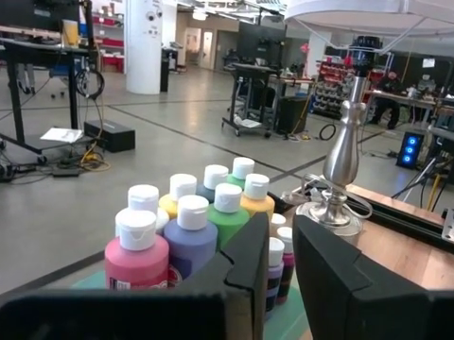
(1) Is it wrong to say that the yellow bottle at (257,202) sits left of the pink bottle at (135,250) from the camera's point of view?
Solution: Yes
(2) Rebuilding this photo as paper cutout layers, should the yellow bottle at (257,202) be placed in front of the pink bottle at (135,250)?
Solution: No
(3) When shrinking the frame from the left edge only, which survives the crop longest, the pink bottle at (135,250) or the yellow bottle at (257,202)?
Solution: The yellow bottle
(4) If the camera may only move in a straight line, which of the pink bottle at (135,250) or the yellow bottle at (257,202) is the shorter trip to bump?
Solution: The pink bottle
